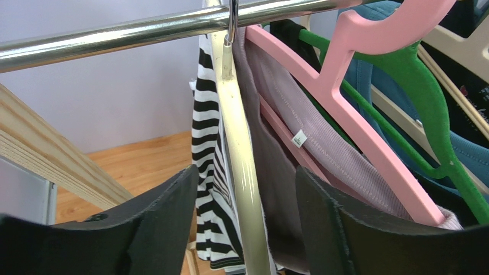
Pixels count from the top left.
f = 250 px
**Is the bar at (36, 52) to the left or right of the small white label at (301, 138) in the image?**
left

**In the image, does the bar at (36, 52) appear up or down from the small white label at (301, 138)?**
up

